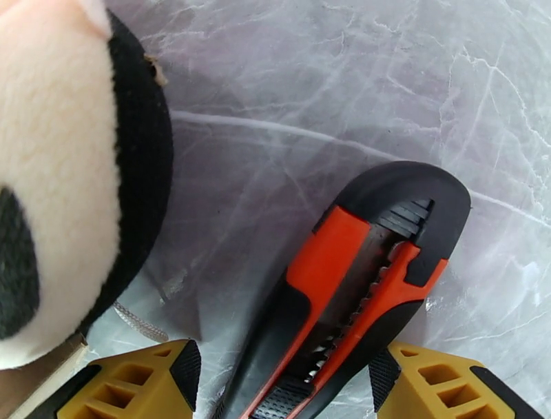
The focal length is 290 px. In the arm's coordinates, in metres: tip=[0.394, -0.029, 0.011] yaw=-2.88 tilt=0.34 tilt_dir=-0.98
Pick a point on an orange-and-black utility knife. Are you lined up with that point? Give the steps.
Orange-and-black utility knife: at (358, 276)
Going straight down, the gripper lands at: (290, 354)
Offset right in the image: about 0.020 m
Offset up in the image: about 0.031 m
Image right, in the arm's axes = (cos(yaw), sin(yaw)) = (cos(-2.88), sin(-2.88)) = (-0.966, -0.259)
Image up, in the arm's axes = (-sin(yaw), cos(yaw)) = (0.259, -0.966)
Move = offset right * image right + offset up * image up = 0.020 * (-0.966, -0.259) + 0.031 * (0.259, -0.966) = (-0.011, -0.035) m
Target = tip + move = (0.394, -0.029) + (-0.011, -0.035) = (0.383, -0.064) m
Distance to move = sqrt((-0.011)^2 + (-0.035)^2) = 0.037 m
Lined up (within 0.02 m)? 0.037 >= 0.02, so no
